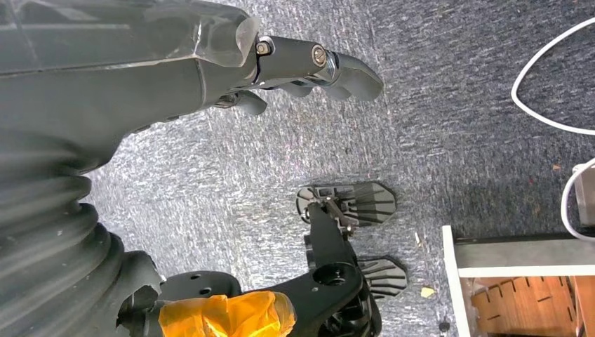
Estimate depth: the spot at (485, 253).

552 millimetres

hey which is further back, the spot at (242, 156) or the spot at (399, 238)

the spot at (242, 156)

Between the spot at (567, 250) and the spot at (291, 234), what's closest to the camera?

the spot at (567, 250)

